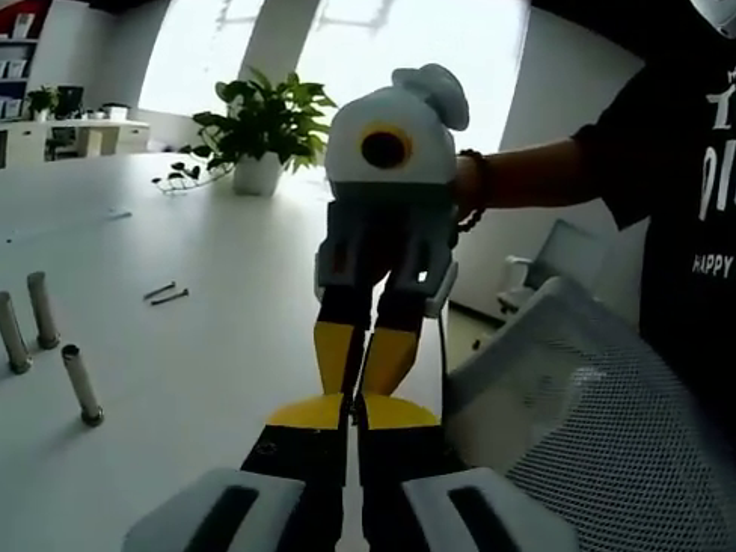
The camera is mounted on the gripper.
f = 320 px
1. Range to the point at column 477, row 124?
A: 3.3 feet B: 7.0 feet
B
2. how far away is the point at column 418, row 15 from the point at column 281, row 50
A: 2.5 feet B: 4.1 feet
B
3. How far away from the viewer does the point at column 483, row 456 sit?
A: 3.6 feet B: 0.8 feet C: 1.7 feet
B
4. What is the Euclidean distance between the point at column 477, row 124 and the point at column 234, row 41?
A: 8.6 feet B: 5.0 feet C: 2.9 feet D: 15.0 feet
A
5. Range to the point at column 234, row 41?
A: 8.2 feet B: 5.8 feet
A
6. Of the point at column 228, row 385 and the point at column 281, row 50, which has the smaller depth?
A: the point at column 228, row 385 B: the point at column 281, row 50
A
7. Is it more than 4 feet from the camera to the point at column 418, row 15?
A: Yes B: No
A
8. camera to the point at column 124, row 141 distance pls
A: 16.9 feet B: 11.3 feet C: 7.5 feet
C
